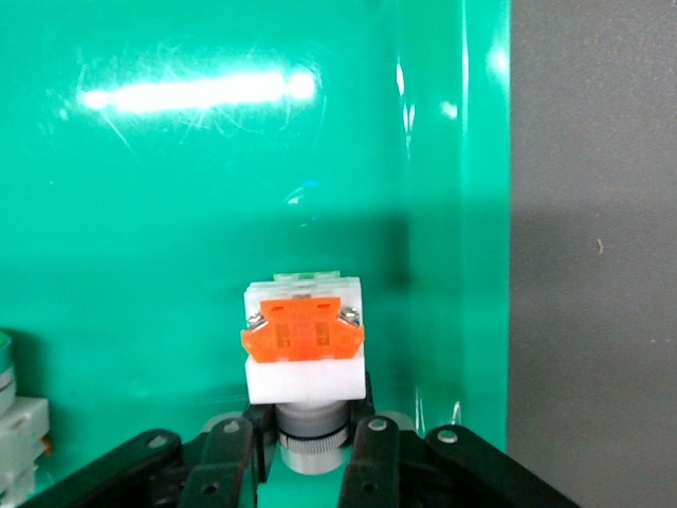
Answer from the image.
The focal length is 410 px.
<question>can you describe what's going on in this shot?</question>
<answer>a black gripper reaches in from the bottom, with a white block that has an orange piece and a grey round part between its fingers. below it is a shiny green tray with light glaring off it, and another whitish part is cut off at the left edge. a plain grey surface shows along the right side.</answer>
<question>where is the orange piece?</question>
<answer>it's on the white block that sits between the black gripper fingers.</answer>
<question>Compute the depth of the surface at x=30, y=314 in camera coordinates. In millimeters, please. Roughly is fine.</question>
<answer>approximately 149 mm</answer>
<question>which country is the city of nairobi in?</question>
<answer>nairobi is in kenya.</answer>
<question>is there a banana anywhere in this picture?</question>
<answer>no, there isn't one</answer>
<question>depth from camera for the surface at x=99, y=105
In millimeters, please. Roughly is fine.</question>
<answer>approximately 134 mm</answer>
